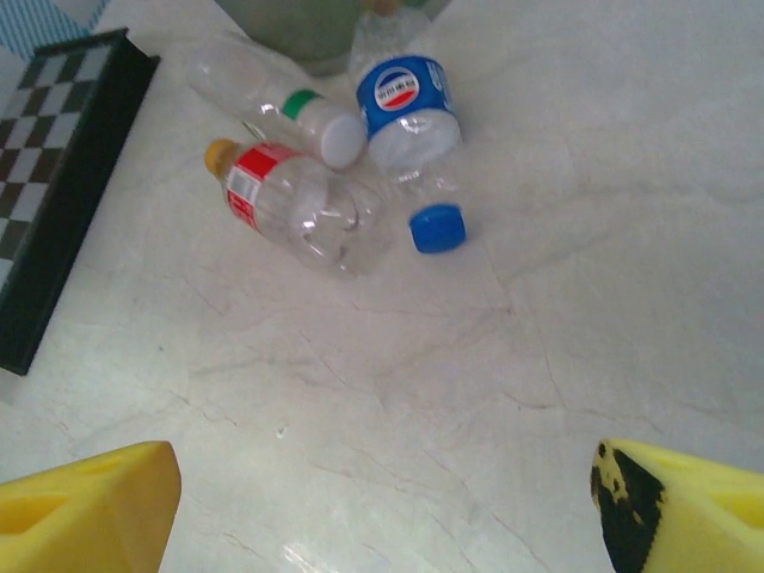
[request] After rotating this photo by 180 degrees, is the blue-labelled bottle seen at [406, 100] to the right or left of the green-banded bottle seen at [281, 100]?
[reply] left
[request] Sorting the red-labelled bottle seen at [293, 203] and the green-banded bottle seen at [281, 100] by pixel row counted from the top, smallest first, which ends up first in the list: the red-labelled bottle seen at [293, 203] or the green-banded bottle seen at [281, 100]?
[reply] the green-banded bottle
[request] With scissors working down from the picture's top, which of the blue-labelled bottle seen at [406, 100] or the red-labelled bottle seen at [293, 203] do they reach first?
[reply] the blue-labelled bottle
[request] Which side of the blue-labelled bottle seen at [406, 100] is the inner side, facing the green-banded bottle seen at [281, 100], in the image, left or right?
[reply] left
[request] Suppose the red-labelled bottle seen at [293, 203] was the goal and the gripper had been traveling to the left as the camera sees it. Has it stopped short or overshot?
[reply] stopped short
